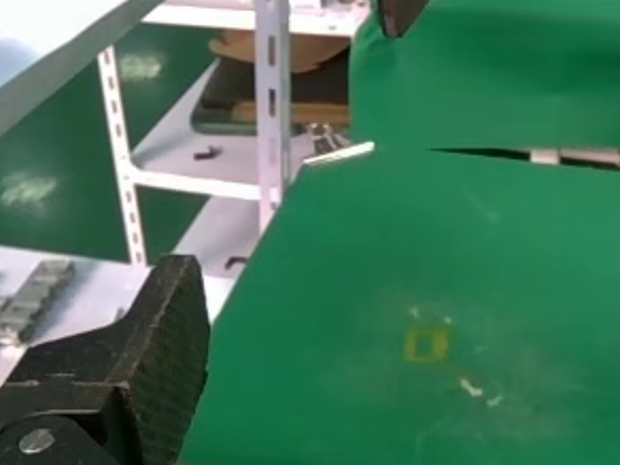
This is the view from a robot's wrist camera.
Tell me the distance from the viewpoint to the spot at pixel (536, 389). It's roughly 2.1 feet from the lens.
Tell me the distance from the viewpoint to the spot at pixel (330, 319). It's roughly 2.4 feet from the lens.
Tell me the distance from the viewpoint to the spot at pixel (466, 32). It's roughly 4.5 feet from the lens.
Tell me the distance from the viewpoint to the spot at pixel (514, 79). It's roughly 4.5 feet from the lens.
Tell me the distance from the viewpoint to the spot at pixel (506, 5). It's roughly 4.4 feet from the lens.
Tell me the distance from the viewpoint to the spot at pixel (400, 128). It's roughly 4.8 feet from the lens.
What's the as-the-crow-flies distance from the spot at pixel (466, 32) to the spot at pixel (266, 340)? About 2.6 feet, straight-line.
Based on this photo, what's the distance between the spot at pixel (330, 319) and the spot at pixel (400, 128)? It's about 2.6 feet.
